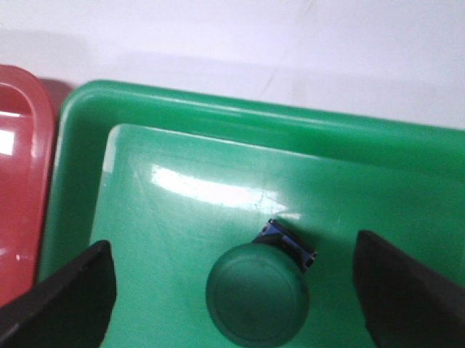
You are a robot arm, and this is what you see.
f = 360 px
(1) Quick one: gripper-relative move to the red tray at pixel [19, 139], all three components? Give it in m. Digits only. Use signs: + is left and down and forward.
Solution: 0.148, -0.001, 0.138
(2) Are the gripper and the green button aligned to within 0.03 m?
Solution: Yes.
(3) How far forward along the approach axis does the green tray at pixel [335, 174] sit relative to the gripper's fingertips? Give it in m. Digits only.
Solution: 0.089
(4) From the wrist camera, does the green tray at pixel [335, 174] show up left or right of the gripper?
Solution: right
(5) How far must the end effector move forward until its tips are level with the green button? Give it in m. Digits only.
Solution: 0.007
